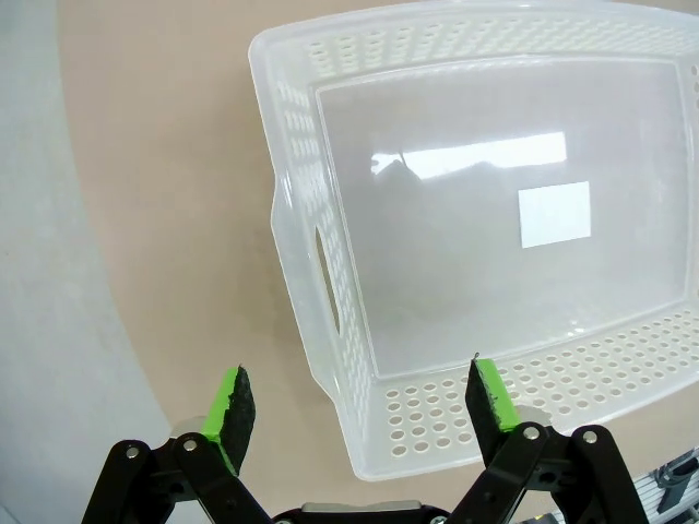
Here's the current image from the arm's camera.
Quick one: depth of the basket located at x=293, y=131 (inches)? Approx. 6.1 in.
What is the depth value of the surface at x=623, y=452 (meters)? Approx. 0.282 m.
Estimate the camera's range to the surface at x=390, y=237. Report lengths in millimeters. Approx. 225 mm.
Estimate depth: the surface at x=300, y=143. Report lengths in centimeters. Approx. 16.4 cm.
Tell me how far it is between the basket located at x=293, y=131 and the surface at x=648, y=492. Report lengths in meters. Approx. 0.859 m.
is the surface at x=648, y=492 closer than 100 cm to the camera Yes.
